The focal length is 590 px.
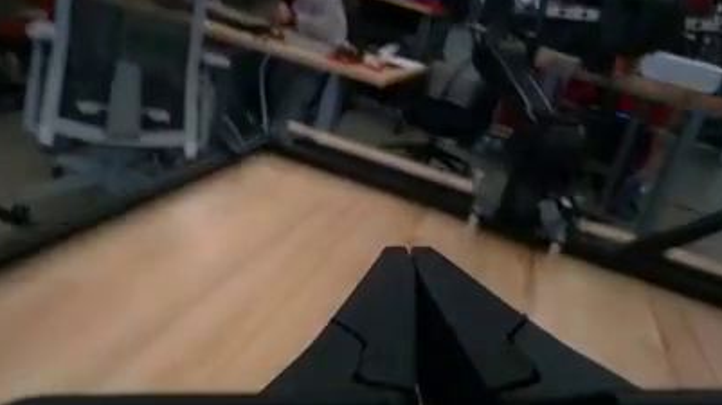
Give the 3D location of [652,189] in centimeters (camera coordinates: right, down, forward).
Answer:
(169.9, -7.5, 337.9)

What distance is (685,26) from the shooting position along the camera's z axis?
520 millimetres

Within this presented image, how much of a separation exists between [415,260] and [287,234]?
20.60 inches

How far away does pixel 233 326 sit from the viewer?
0.446 meters

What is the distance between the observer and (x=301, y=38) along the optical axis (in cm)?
260.6

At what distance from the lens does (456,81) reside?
3340 millimetres

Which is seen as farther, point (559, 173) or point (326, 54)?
point (326, 54)

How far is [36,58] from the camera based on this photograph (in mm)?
2072

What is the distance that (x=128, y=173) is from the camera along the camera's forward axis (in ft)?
7.588

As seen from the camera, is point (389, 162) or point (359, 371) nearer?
point (359, 371)

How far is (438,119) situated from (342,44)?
910mm

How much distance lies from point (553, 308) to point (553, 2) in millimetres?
308

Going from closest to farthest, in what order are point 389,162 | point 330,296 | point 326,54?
point 330,296 → point 389,162 → point 326,54

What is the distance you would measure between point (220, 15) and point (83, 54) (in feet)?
2.431

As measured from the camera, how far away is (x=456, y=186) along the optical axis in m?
0.881

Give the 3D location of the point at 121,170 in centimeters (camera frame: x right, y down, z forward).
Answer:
(-95.2, -13.0, 230.9)

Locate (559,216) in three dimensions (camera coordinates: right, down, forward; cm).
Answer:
(26.6, 1.9, 78.2)

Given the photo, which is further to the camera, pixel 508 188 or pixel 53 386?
pixel 508 188

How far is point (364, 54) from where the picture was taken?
2543 mm

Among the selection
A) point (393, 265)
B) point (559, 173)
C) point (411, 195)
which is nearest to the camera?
point (393, 265)

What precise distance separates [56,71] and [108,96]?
188 mm

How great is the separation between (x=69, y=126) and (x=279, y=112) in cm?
90.9

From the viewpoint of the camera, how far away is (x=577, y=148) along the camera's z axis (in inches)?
28.32
